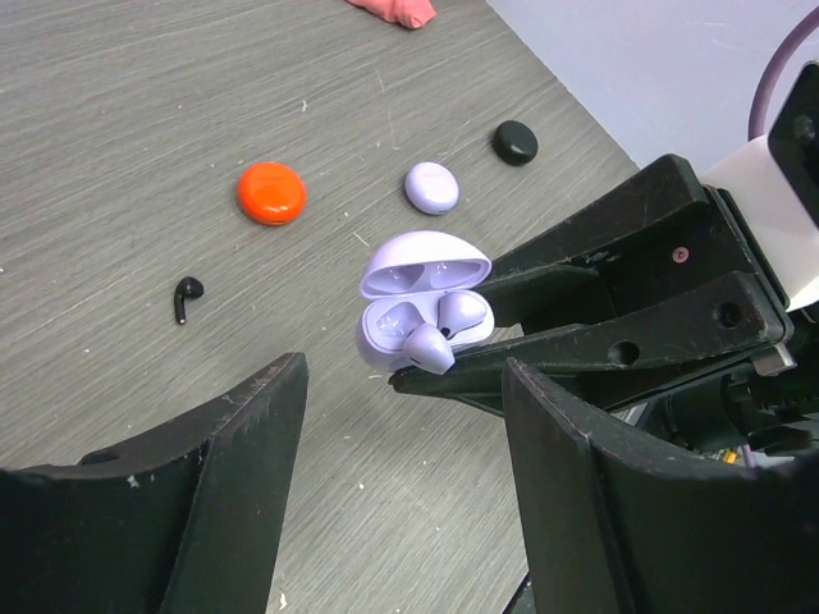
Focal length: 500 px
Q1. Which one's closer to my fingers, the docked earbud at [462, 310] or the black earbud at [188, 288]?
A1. the docked earbud

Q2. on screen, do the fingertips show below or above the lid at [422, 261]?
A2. below

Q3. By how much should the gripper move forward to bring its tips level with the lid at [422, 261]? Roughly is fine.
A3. 0.03 m

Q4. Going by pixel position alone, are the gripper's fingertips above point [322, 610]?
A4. yes

